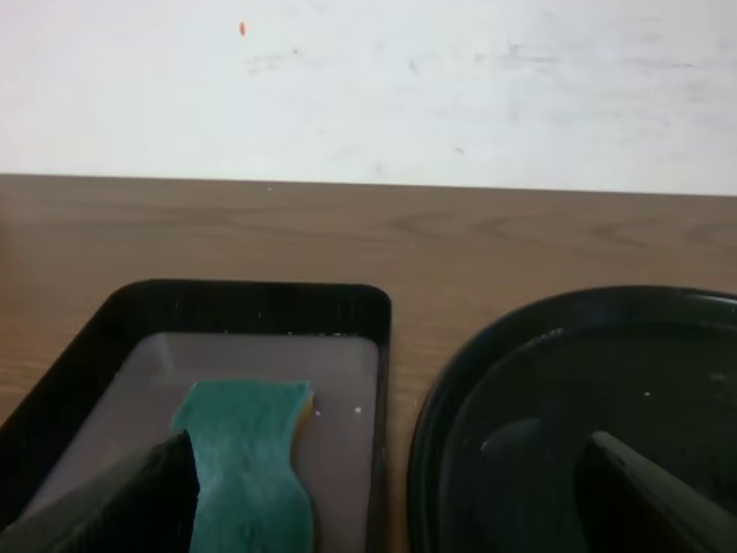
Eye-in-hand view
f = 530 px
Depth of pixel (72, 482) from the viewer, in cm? 27.9cm
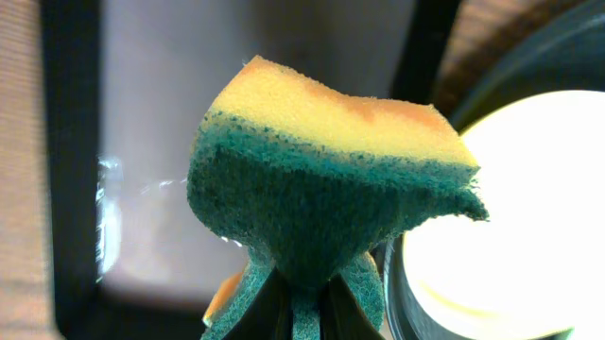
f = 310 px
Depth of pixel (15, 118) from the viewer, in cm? 18.8cm
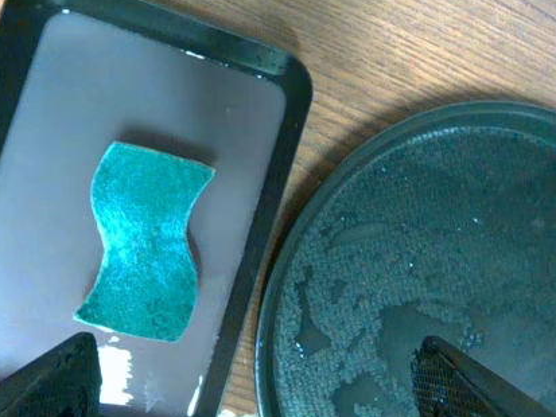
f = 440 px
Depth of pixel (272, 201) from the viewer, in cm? 28.8cm
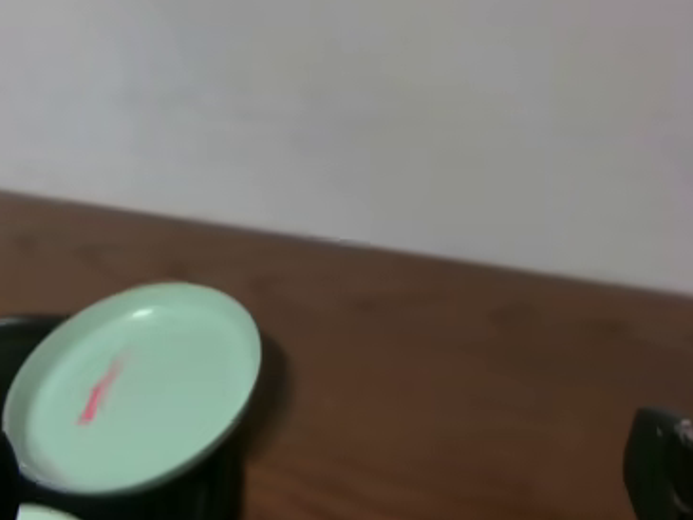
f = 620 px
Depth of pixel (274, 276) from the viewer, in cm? 62.0cm
